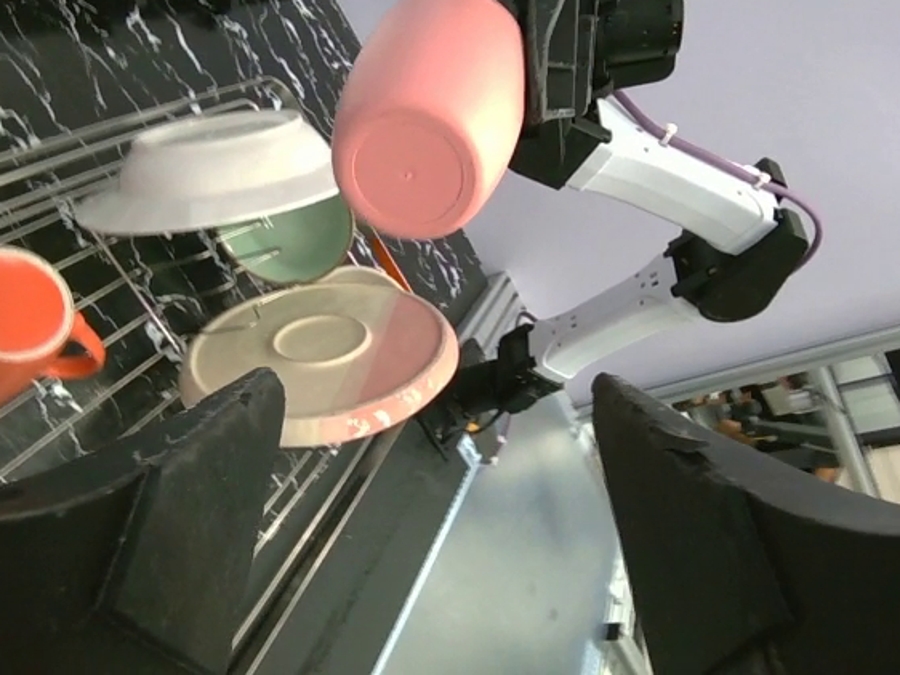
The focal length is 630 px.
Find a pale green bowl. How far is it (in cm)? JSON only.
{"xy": [295, 246], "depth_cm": 55.0}
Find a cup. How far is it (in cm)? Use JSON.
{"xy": [428, 125], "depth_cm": 19.6}
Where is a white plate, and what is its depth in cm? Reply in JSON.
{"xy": [216, 170], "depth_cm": 38.3}
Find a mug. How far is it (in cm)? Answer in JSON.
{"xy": [4, 315], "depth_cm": 29.0}
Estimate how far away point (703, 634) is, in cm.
8.4
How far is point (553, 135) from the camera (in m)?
0.420
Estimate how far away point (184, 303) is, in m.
0.529
